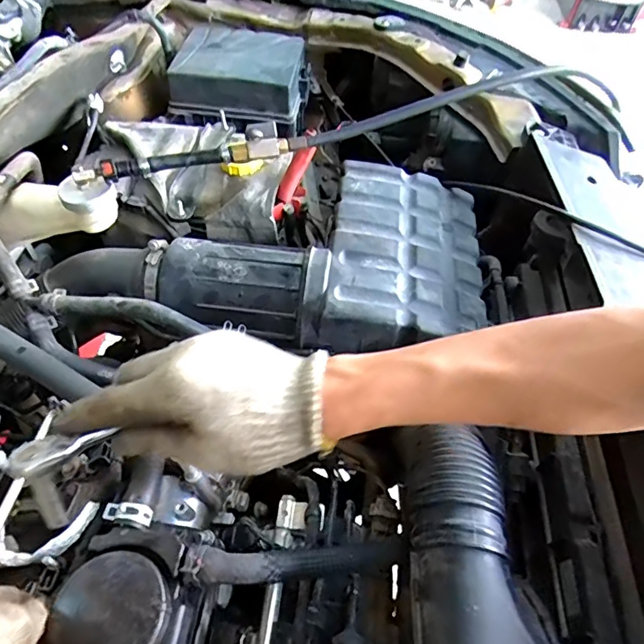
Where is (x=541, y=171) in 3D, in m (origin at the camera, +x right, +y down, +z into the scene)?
(0.264, -0.182, 0.592)

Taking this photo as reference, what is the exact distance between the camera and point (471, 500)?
367 mm

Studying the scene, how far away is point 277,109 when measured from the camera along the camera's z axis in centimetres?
70.3

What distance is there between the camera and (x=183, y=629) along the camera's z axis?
1.161 ft

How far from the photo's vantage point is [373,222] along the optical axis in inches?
22.15

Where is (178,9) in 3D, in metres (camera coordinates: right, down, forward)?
(-0.225, -0.488, 0.768)

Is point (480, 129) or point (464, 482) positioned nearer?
point (464, 482)

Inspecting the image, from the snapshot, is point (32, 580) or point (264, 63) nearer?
point (32, 580)

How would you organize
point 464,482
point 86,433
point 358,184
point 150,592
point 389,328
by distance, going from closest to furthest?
point 86,433 → point 150,592 → point 464,482 → point 389,328 → point 358,184

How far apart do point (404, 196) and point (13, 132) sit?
1.466 ft

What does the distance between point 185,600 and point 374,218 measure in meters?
0.414

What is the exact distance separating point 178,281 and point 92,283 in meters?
0.099

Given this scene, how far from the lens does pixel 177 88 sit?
0.688 m

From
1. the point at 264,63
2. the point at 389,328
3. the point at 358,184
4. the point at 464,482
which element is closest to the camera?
the point at 464,482

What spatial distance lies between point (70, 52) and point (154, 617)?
0.600 m

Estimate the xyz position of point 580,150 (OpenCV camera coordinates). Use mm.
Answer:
(344, -228, 655)

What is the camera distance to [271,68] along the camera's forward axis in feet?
2.280

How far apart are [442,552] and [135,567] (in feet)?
0.720

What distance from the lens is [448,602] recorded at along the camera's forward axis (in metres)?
0.328

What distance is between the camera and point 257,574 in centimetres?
36.7

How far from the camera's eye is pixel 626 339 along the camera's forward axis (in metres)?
0.281

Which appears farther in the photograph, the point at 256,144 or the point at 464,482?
the point at 256,144

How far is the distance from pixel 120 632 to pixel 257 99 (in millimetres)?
638
